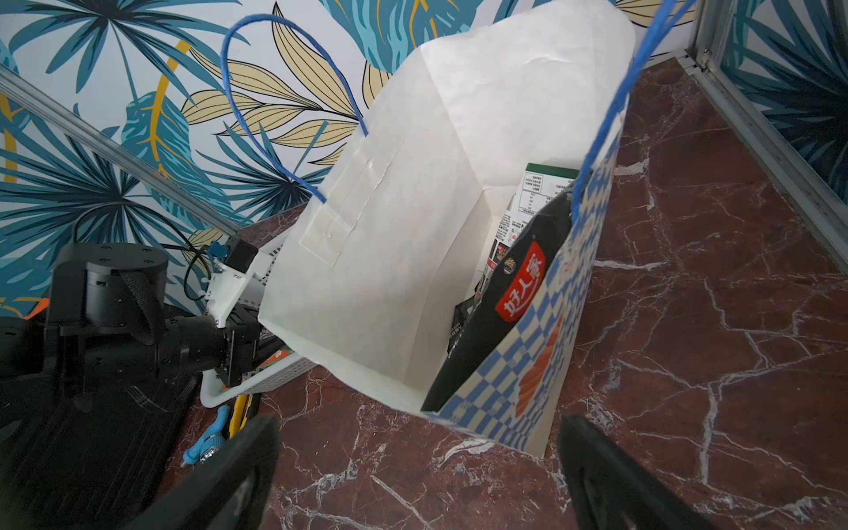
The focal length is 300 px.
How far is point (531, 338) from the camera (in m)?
0.15
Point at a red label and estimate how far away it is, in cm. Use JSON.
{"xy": [505, 312], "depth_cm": 16.6}
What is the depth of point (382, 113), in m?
0.29
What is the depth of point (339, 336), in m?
0.28
